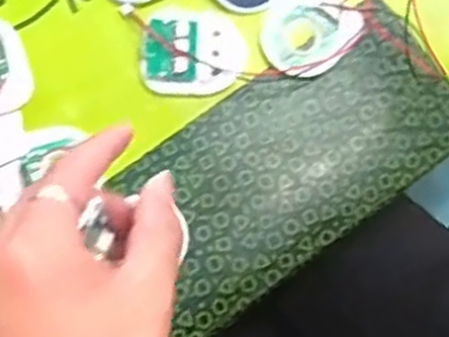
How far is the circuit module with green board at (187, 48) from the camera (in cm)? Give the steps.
Edge pixels: (139, 53), (249, 53)
Actual span ~ 6.2 cm
Apparent span = 249 - 139 = 110 px
Focal length ~ 760 px
Distance from the camera = focal length * actual span / apparent span = 760 * 6.2 / 110 = 42.8 cm
